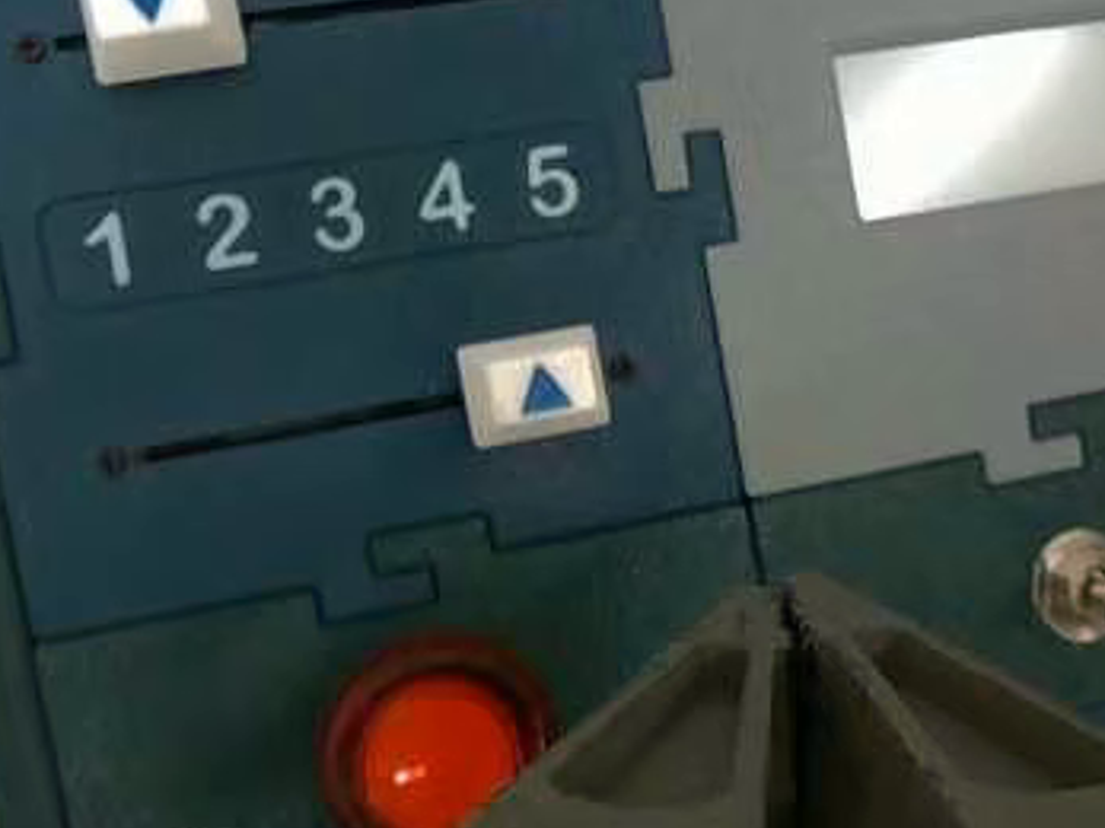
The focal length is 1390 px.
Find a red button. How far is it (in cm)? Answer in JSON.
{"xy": [431, 740], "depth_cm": 18.3}
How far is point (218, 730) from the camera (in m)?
0.185
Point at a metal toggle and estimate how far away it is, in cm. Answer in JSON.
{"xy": [1084, 581], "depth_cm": 20.9}
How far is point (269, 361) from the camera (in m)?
0.186
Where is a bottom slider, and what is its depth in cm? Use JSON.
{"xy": [536, 390], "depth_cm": 17.9}
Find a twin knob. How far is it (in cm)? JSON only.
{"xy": [148, 1], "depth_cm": 16.8}
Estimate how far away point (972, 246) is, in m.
0.207
